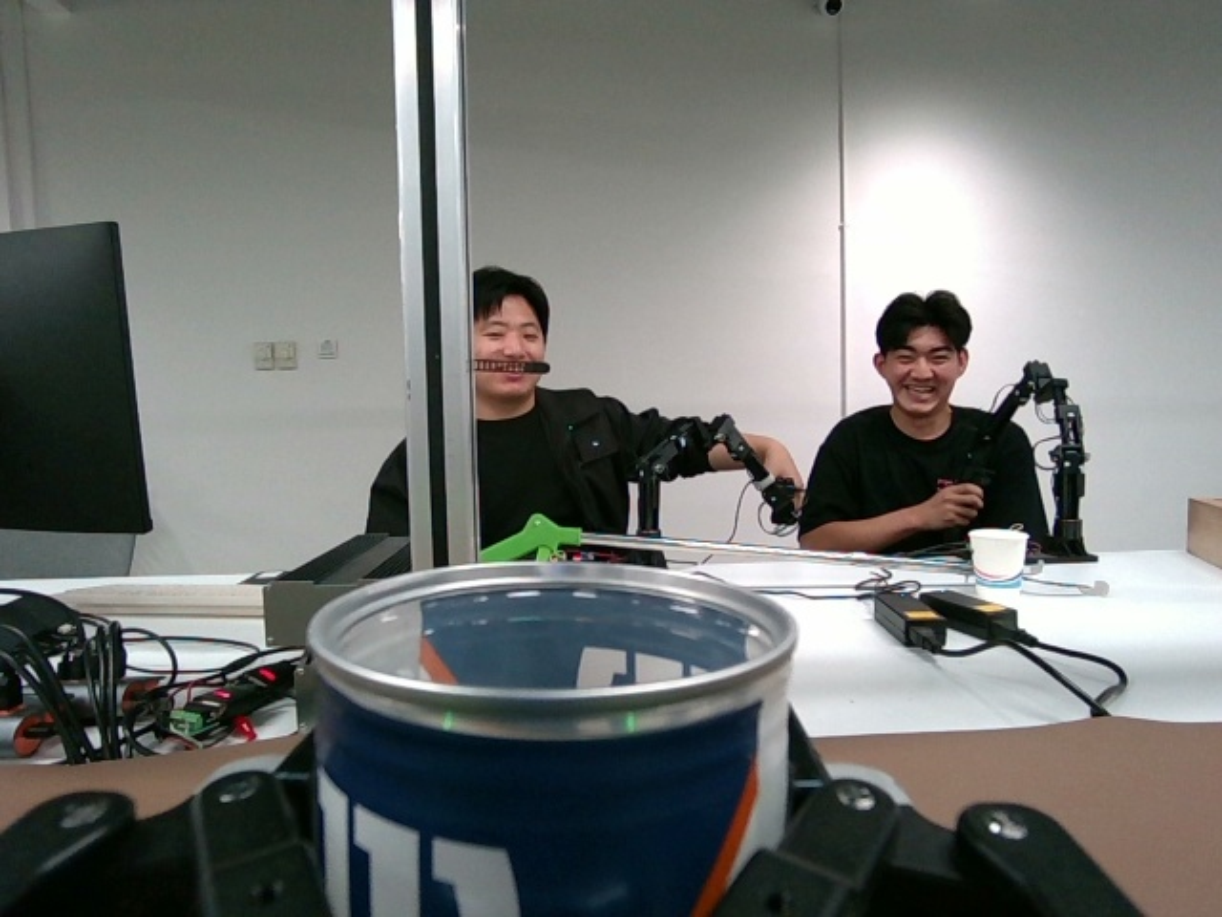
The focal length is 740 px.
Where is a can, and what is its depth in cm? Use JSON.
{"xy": [556, 767], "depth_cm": 9.1}
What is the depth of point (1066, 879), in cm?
9.3
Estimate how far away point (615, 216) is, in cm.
332.7
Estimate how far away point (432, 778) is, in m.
0.092
